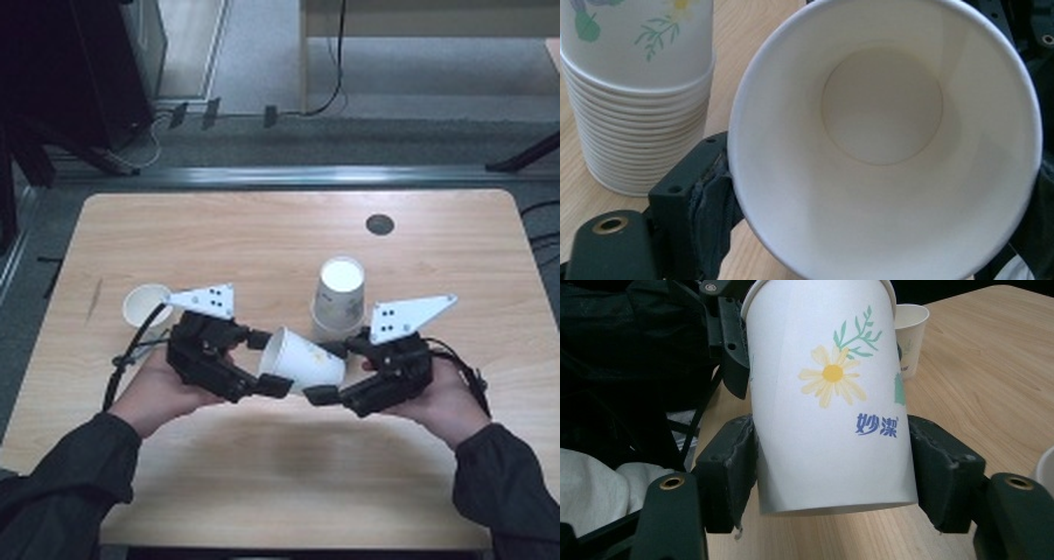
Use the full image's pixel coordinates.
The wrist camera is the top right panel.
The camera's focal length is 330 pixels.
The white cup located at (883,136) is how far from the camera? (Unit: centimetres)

13.9

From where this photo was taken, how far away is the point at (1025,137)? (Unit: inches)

3.0

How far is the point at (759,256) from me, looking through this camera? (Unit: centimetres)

22.1

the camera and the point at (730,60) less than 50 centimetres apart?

yes

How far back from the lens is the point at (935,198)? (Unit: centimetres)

10.0

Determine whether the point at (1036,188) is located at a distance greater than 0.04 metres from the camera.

yes

